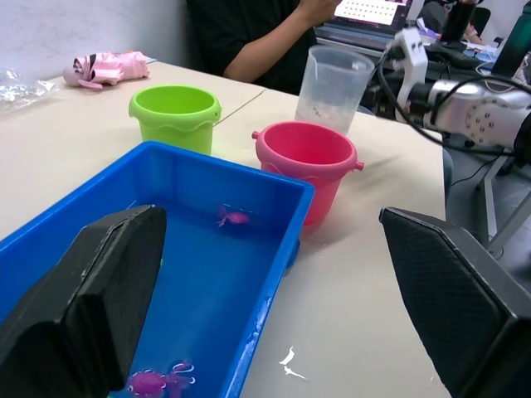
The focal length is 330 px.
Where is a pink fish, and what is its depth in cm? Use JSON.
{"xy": [236, 217], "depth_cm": 35.6}
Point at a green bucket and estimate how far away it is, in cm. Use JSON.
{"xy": [176, 115], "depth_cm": 38.3}
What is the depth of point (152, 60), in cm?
85.3
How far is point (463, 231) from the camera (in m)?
0.074
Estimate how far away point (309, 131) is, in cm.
42.6
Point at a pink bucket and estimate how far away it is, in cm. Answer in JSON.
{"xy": [303, 141], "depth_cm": 43.5}
